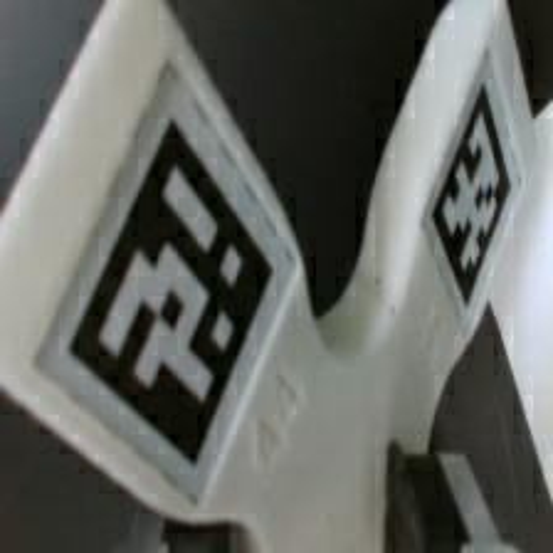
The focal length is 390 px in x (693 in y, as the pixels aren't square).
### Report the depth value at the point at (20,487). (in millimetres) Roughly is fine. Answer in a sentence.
The point at (20,487) appears at a camera distance of 131 mm.

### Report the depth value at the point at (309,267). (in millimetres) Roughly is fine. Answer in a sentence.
The point at (309,267) appears at a camera distance of 113 mm.

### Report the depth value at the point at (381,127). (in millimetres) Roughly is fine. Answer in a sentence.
The point at (381,127) appears at a camera distance of 106 mm.

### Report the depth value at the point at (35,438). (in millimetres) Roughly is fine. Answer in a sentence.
The point at (35,438) appears at a camera distance of 127 mm.

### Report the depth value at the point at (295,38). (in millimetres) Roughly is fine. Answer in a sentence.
The point at (295,38) appears at a camera distance of 104 mm.

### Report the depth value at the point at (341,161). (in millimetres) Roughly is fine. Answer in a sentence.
The point at (341,161) appears at a camera distance of 108 mm.

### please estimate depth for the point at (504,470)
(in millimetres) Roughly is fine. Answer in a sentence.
The estimated depth of the point at (504,470) from the camera is 121 mm.

